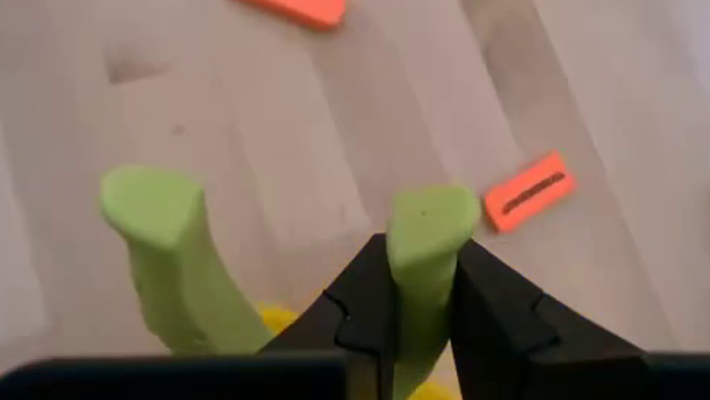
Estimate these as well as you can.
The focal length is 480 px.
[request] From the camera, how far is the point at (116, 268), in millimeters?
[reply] 208
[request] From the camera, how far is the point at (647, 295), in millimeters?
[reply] 254
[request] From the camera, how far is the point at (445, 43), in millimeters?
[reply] 255
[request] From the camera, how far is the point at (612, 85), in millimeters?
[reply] 272
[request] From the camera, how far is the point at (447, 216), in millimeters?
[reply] 86
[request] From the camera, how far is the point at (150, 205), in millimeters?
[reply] 82
